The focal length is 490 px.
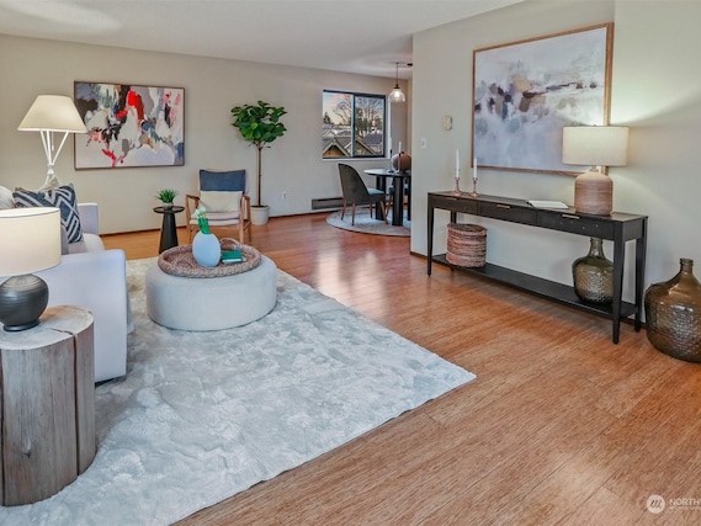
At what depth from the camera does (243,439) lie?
80.0 inches

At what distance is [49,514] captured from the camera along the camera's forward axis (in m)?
1.58

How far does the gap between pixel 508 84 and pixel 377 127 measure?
4945 mm

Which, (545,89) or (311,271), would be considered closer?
(545,89)

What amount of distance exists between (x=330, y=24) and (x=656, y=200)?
331cm

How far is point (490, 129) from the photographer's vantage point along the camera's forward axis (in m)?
4.30

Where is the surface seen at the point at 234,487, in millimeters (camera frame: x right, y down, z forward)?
(-420, 812, 1758)

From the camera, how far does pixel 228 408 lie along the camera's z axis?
89.1 inches

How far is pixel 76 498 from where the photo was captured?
1657 millimetres

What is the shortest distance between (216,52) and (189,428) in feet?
18.3

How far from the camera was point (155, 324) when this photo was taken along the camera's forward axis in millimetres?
3230

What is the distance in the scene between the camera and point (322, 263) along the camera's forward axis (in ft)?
16.5

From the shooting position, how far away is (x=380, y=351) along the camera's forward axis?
9.47 feet

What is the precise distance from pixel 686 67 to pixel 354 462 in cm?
296

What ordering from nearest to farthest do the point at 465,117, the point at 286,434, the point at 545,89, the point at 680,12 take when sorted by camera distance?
the point at 286,434 → the point at 680,12 → the point at 545,89 → the point at 465,117

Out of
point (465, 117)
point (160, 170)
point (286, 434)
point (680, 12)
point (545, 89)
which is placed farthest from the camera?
point (160, 170)

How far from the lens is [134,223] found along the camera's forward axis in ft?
21.5

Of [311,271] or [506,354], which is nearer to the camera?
[506,354]

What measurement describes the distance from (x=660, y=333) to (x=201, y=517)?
2.69 m

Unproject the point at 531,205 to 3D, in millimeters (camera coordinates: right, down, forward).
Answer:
(1351, -432, 3656)

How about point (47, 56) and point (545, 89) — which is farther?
point (47, 56)

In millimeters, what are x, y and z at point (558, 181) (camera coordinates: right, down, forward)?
(1632, -638, 3846)

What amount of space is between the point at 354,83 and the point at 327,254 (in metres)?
4.09
